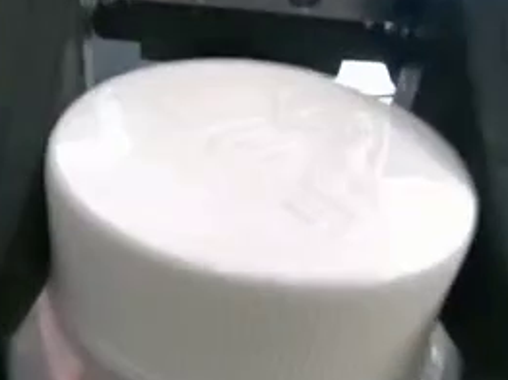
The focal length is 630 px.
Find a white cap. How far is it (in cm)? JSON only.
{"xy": [260, 198], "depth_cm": 6.4}
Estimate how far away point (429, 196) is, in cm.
6.8
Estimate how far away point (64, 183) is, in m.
0.065
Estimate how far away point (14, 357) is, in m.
0.081
